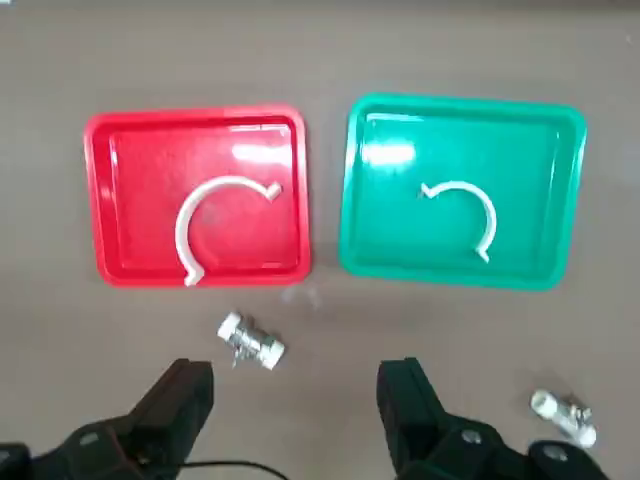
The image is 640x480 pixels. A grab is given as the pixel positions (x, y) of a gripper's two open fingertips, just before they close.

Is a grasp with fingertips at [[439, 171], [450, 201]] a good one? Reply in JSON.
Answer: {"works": true}

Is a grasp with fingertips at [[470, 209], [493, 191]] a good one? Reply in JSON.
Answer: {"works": true}

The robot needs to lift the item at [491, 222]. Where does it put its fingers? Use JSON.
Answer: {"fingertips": [[473, 207], [489, 192]]}

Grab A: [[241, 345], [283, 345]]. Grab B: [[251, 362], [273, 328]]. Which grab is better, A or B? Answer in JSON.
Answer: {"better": "B", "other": "finger_hits_object"}

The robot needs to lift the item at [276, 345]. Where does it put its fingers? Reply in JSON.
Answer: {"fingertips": [[241, 364], [261, 316]]}

